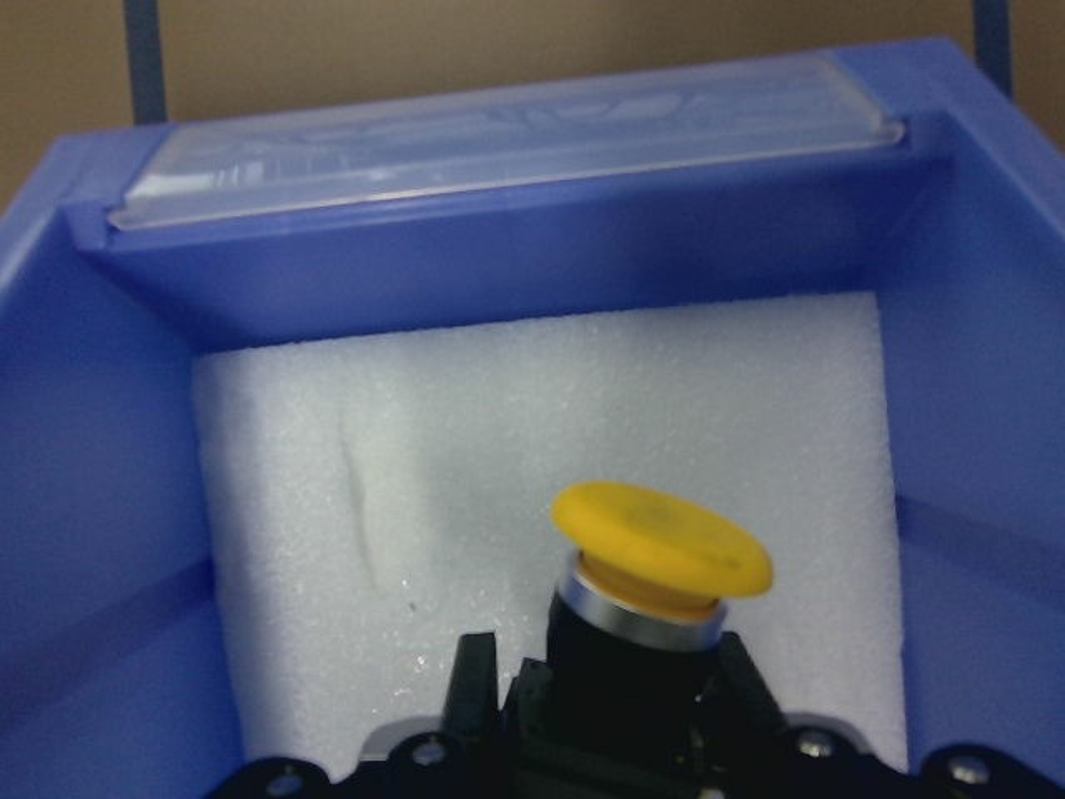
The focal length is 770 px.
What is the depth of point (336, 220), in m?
0.15
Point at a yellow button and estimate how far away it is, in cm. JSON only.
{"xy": [659, 553], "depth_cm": 12.3}
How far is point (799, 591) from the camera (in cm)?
19.0
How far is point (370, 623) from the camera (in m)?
0.19
